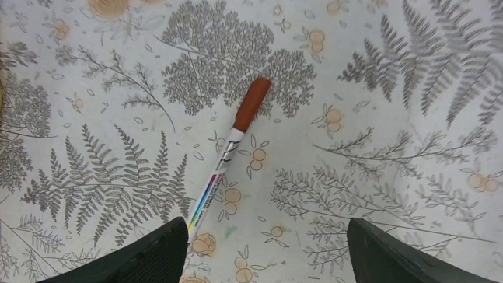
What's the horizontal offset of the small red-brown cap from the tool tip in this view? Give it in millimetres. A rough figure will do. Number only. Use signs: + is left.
8

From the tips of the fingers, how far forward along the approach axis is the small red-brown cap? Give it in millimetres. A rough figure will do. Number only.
128

